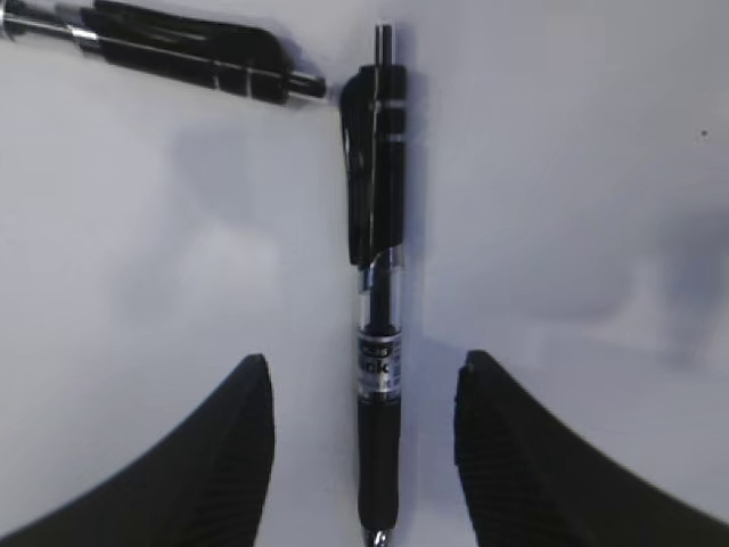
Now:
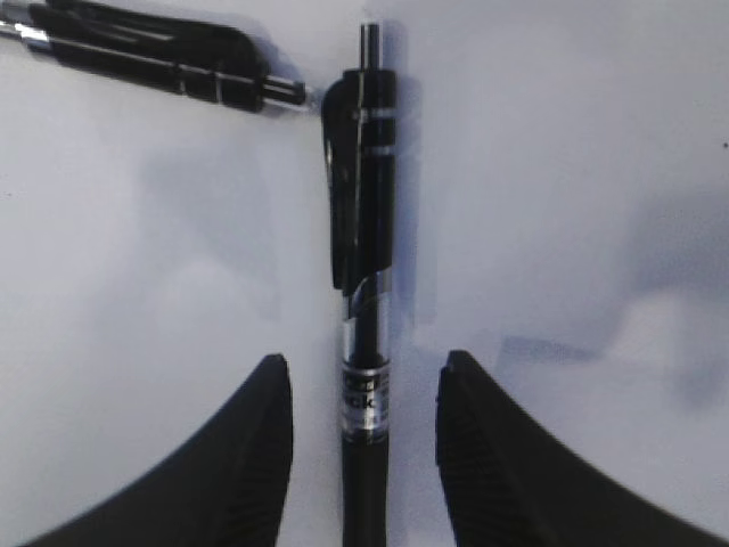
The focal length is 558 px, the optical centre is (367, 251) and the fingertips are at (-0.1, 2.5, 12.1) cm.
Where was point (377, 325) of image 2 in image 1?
[390, 296]
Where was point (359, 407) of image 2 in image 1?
[374, 372]
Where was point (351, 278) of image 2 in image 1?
[366, 253]
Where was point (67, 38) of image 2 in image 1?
[116, 37]
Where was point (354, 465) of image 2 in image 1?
[369, 425]
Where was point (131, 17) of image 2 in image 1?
[167, 19]
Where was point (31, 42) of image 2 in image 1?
[82, 42]
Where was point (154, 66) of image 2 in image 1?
[192, 62]
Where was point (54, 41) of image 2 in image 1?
[103, 40]
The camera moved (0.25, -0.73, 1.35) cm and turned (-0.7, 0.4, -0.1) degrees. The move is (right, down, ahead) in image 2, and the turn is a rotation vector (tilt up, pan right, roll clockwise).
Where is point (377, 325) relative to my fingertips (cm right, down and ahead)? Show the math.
Match in image 1: (390, 296)
Lens distortion: small
Without the rotation = (390, 296) rotated by (0.7, -0.4, 0.1) degrees = (386, 289)
Shift in y = 289 − 325 = -36 px
Pixels from centre = 289 − 251 = 38 px
Depth = (focal length × move down − pixels from centre × move ahead) / shift = (558 × (-0.73) − 38 × 1.35) / (-36) = (-407.34 − 51.3) / (-36) = -458.64 / (-36) = 12.7 cm
Right of the camera = (x − centre x) × depth / focal length = (377 − 367) × 12.7 / 558 = 0.2 cm
Down from the camera = (y − centre y) × depth / focal length = (325 − 251) × 12.7 / 558 = 1.7 cm
From the fingertips = (right, down, depth) − fingertips = (0.2, 1.7, 12.7) − (-0.1, 2.5, 12.1) = (0.3, -0.8, 0.6) cm
Between the fingers? maybe
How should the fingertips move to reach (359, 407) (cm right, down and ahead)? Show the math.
Match in image 1: (374, 372)
Lens distortion: small
Without the rotation = (374, 372) rotated by (0.7, -0.4, 0.1) degrees = (370, 365)
Shift in y = 365 − 407 = -42 px
Pixels from centre = 365 − 251 = 114 px
Depth = (focal length × move down − pixels from centre × move ahead) / shift = (558 × (-0.73) − 114 × 1.35) / (-42) = (-407.34 − 153.9) / (-42) = -561.24 / (-42) = 13.4 cm
Right of the camera = (x − centre x) × depth / focal length = (359 − 367) × 13.4 / 558 = -0.2 cm
Down from the camera = (y − centre y) × depth / focal length = (407 − 251) × 13.4 / 558 = 3.7 cm
From the fingertips = (right, down, depth) − fingertips = (-0.2, 3.7, 13.4) − (-0.1, 2.5, 12.1) = (-0.1, 1.2, 1.3) cm
Between the fingers? maybe
